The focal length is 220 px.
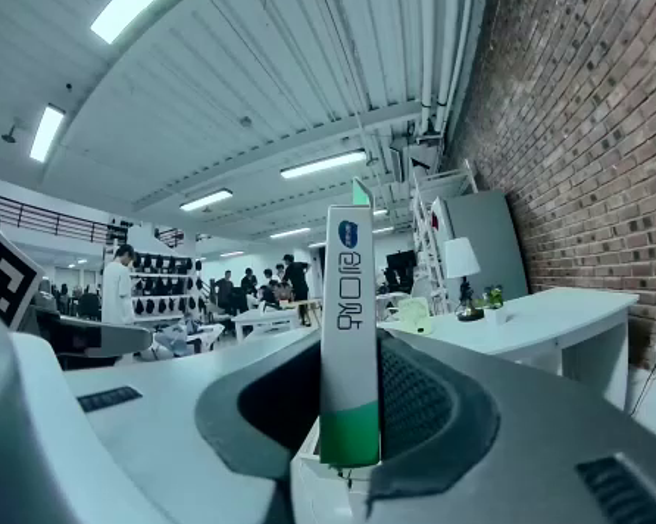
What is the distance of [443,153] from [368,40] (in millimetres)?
1963

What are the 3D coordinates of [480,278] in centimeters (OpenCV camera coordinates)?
(110.3, 15.7, 143.1)

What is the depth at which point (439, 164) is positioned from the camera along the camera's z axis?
270.5 cm

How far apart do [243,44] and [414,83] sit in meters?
1.717

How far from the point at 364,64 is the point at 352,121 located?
29.69 inches

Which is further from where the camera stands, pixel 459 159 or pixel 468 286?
pixel 459 159

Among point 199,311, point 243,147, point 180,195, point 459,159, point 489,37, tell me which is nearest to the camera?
point 489,37

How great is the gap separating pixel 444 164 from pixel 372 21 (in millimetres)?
2266

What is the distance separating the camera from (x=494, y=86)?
3.294ft

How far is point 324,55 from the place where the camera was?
1.442 m

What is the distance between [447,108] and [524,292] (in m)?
1.779

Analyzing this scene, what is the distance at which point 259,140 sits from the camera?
8.605 feet

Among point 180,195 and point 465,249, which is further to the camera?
point 180,195

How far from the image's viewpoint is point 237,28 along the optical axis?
1.097 meters

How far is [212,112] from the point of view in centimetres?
199.8

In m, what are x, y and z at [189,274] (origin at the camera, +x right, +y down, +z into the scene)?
(-3.071, 0.350, 4.636)

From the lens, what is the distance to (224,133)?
237.2 centimetres

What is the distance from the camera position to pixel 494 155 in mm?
1391

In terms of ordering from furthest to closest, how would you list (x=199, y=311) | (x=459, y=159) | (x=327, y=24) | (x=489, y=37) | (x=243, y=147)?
(x=199, y=311)
(x=243, y=147)
(x=459, y=159)
(x=327, y=24)
(x=489, y=37)

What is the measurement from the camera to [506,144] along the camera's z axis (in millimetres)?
1171

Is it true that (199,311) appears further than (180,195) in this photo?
Yes

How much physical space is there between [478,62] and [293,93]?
1757 millimetres

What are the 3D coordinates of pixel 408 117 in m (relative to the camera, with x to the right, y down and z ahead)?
(0.890, -1.616, 2.068)
